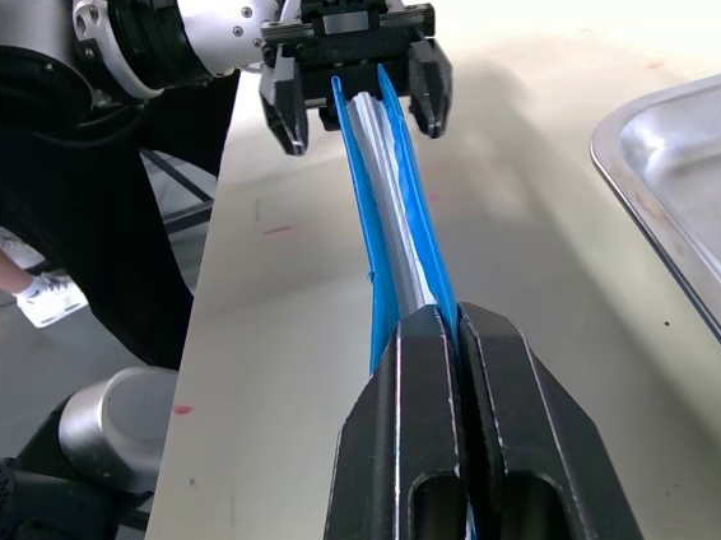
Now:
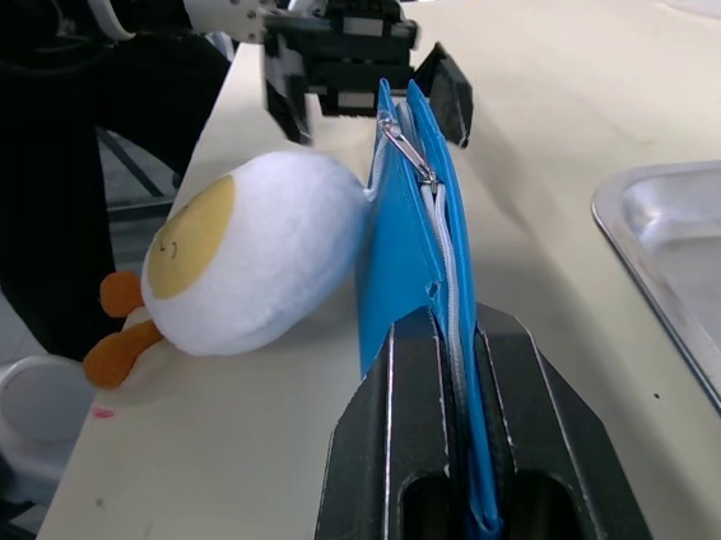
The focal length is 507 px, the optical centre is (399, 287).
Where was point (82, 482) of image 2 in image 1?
[175, 468]
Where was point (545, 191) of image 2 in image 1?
[551, 139]
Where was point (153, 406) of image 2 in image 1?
[221, 399]
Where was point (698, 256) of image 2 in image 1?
[708, 178]
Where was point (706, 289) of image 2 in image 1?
[715, 211]
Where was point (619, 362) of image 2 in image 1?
[627, 297]
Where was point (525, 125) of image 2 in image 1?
[528, 72]
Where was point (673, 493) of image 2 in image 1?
[680, 412]
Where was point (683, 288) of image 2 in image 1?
[691, 214]
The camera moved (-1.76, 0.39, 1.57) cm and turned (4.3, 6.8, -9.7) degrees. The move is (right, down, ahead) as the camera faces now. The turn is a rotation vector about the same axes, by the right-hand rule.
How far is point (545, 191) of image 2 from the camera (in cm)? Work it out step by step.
Match in image 1: (551, 139)
Lens distortion: small
With the camera's turn undone = (551, 139) rotated by (-4.3, -6.8, 9.7) degrees = (504, 204)
Shift in x = 504 - 545 = -41 px
Pixels from centre = 504 - 399 = 105 px
Depth = (focal length * move right - pixels from centre * move ahead) / shift = (507 * (-1.76) - 105 * 1.57) / (-41) = (-892.32 - 164.85) / (-41) = -1057.17 / (-41) = 25.8 cm
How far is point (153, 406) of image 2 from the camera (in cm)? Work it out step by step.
Match in image 1: (221, 399)
Lens distortion: small
With the camera's turn undone = (221, 399) rotated by (-4.3, -6.8, 9.7) degrees = (125, 407)
Shift in x = 125 - 153 = -28 px
Pixels from centre = 125 - 399 = -274 px
Depth = (focal length * move right - pixels from centre * move ahead) / shift = (507 * (-1.76) - (-274) * 1.57) / (-28) = (-892.32 - (-430.18)) / (-28) = -462.14 / (-28) = 16.5 cm
